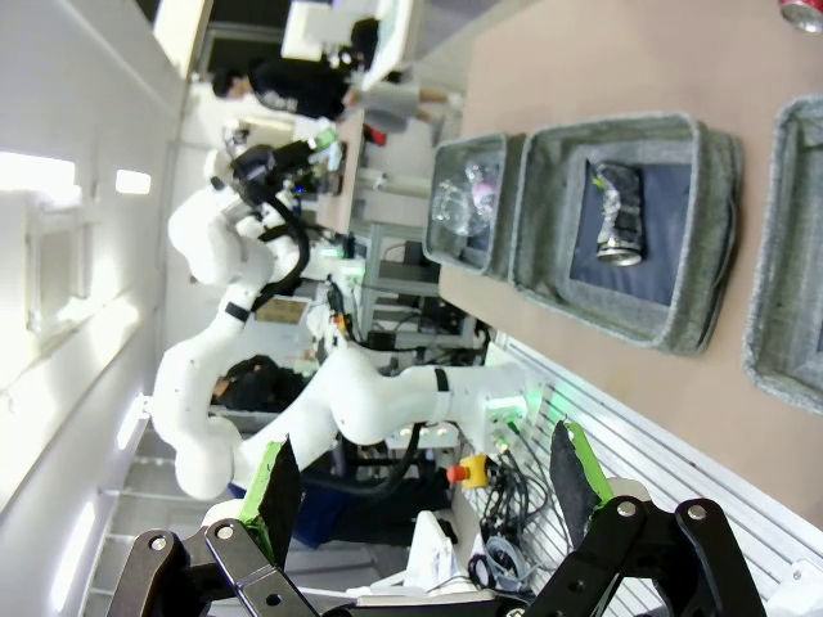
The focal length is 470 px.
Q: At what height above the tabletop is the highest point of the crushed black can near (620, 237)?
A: It reaches 2.0 inches.
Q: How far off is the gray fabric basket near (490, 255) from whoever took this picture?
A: Around 26.3 inches.
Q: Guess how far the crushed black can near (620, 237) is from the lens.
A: I'd estimate 18.7 inches.
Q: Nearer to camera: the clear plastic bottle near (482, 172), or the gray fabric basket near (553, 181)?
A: It looks like the gray fabric basket is nearer.
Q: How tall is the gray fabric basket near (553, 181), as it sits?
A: Its top is 3.0 inches up.
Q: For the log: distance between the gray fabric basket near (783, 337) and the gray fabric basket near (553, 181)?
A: Somewhere around 15.0 inches.
